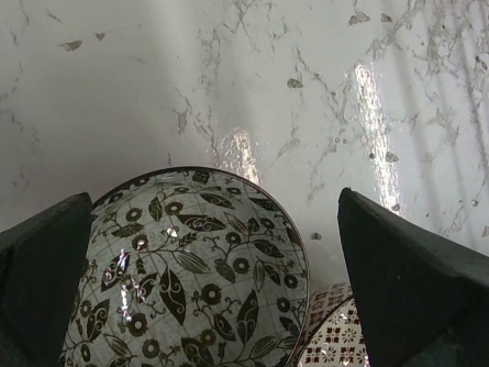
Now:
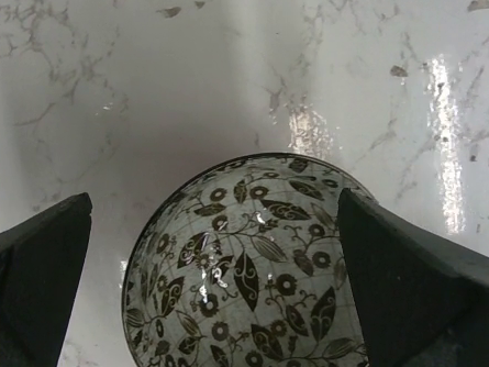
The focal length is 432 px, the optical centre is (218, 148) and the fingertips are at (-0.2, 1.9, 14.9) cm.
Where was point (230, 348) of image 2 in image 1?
[161, 364]
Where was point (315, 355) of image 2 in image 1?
[243, 357]
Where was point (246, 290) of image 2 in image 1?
[174, 305]
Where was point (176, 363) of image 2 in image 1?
out of view
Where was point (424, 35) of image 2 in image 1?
[313, 49]
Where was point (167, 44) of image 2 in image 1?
[72, 76]
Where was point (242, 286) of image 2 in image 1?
[169, 301]
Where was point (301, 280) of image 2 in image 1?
[225, 288]
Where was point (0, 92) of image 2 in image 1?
out of view
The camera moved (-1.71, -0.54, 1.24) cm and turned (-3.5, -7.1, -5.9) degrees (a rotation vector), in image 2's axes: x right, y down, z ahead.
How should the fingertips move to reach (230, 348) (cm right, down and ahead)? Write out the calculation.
Same point in image 1: (161, 364)
Lens distortion: small
With the camera's turn undone = (161, 364) rotated by (3.5, 7.1, 5.9) degrees = (196, 326)
Shift in x = 196 - 230 = -34 px
Pixels from centre = 196 - 218 = -22 px
Depth = (focal length * move right - pixels from centre * move ahead) / shift = (432 * (-1.71) - (-22) * 1.24) / (-34) = (-738.72 - (-27.28)) / (-34) = -711.44 / (-34) = 20.9 cm
Right of the camera = (x - centre x) * depth / focal length = (230 - 218) * 20.9 / 432 = 0.6 cm
Down from the camera = (y - centre y) * depth / focal length = (348 - 148) * 20.9 / 432 = 9.7 cm
Offset = (right, down, depth) - fingertips = (0.6, 9.7, 20.9) - (-0.2, 1.9, 14.9) = (0.8, 7.8, 6.0) cm
Between the fingers? no
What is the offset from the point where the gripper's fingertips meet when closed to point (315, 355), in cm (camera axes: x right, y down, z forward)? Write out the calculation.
Same point in image 1: (243, 357)
Lens distortion: small
With the camera's turn undone = (243, 357) rotated by (3.5, 7.1, 5.9) degrees = (276, 332)
Shift in x = 276 - 315 = -39 px
Pixels from centre = 276 - 218 = 58 px
Depth = (focal length * move right - pixels from centre * move ahead) / shift = (432 * (-1.71) - 58 * 1.24) / (-39) = (-738.72 - 71.92) / (-39) = -810.64 / (-39) = 20.8 cm
Right of the camera = (x - centre x) * depth / focal length = (315 - 218) * 20.8 / 432 = 4.7 cm
Down from the camera = (y - centre y) * depth / focal length = (355 - 148) * 20.8 / 432 = 10.0 cm
Offset = (right, down, depth) - fingertips = (4.7, 10.0, 20.8) - (-0.2, 1.9, 14.9) = (4.9, 8.1, 5.9) cm
Between the fingers? no
